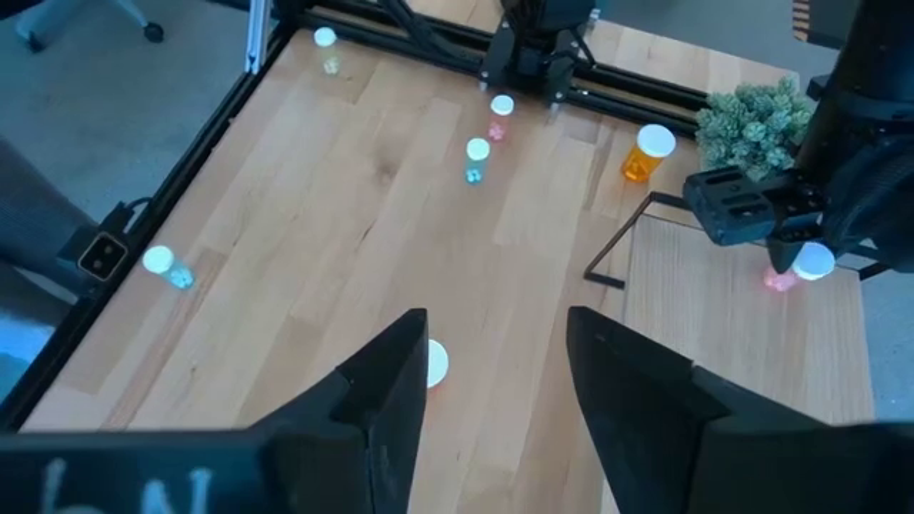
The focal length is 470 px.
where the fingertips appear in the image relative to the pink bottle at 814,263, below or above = below
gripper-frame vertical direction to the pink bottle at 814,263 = down
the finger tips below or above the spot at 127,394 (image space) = above
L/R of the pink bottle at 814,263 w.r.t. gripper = right
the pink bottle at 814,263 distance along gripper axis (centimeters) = 22.0
